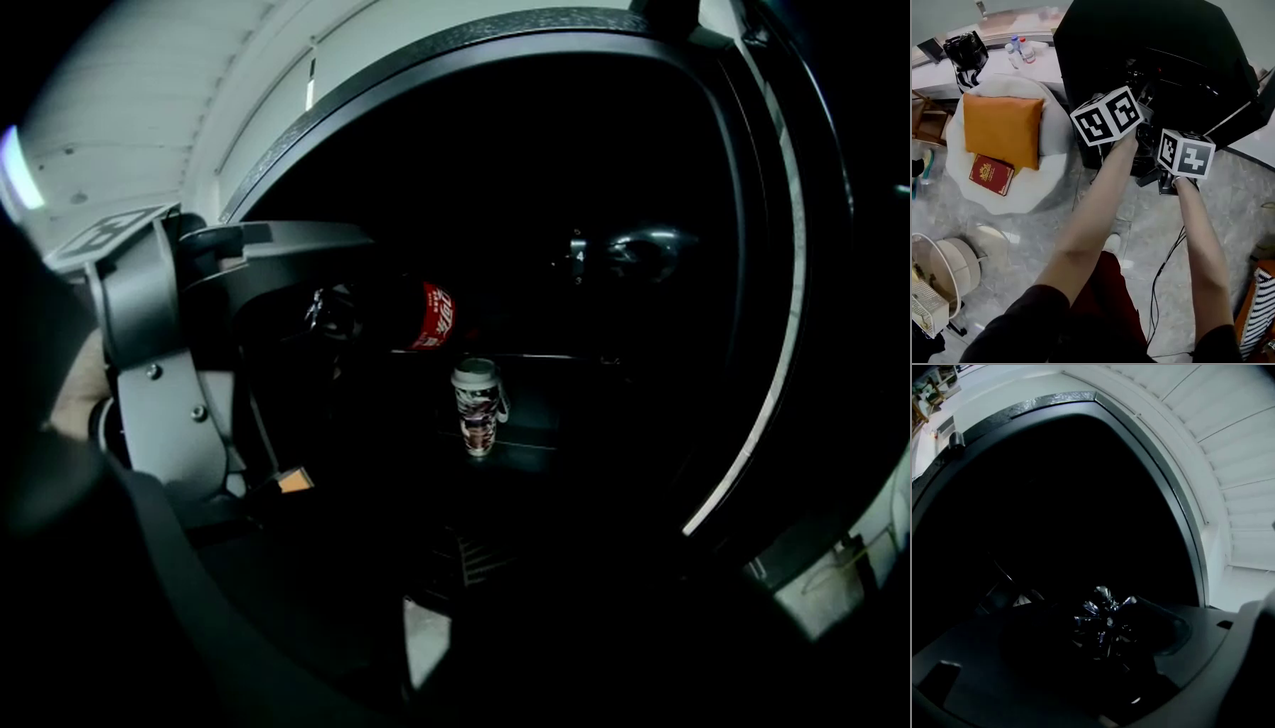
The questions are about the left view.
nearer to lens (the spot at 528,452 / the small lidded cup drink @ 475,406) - The small lidded cup drink @ 475,406
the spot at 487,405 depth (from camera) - 37 centimetres
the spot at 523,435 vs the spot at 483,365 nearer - The spot at 483,365
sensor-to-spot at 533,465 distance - 43 centimetres
